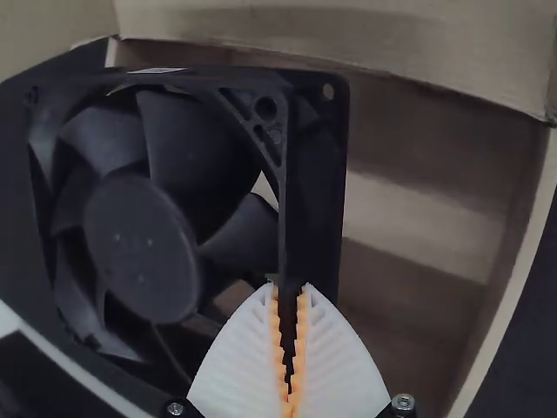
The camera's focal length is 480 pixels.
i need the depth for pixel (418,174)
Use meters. 0.22 meters
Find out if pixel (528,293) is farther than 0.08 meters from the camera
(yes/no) Yes
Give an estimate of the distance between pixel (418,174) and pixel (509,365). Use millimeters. 115 millimeters
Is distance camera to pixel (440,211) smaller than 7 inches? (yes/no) No
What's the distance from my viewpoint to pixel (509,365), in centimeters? 22 centimeters
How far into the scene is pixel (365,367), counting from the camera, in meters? 0.12 meters
